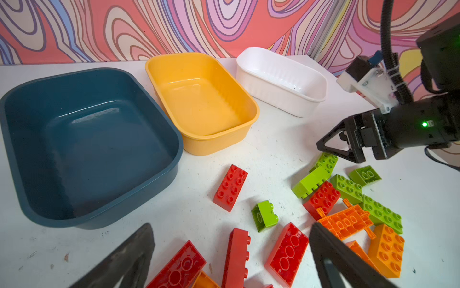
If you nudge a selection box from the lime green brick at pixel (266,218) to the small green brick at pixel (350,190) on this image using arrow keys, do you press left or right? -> Right
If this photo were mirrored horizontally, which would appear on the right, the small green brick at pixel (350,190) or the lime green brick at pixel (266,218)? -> The lime green brick
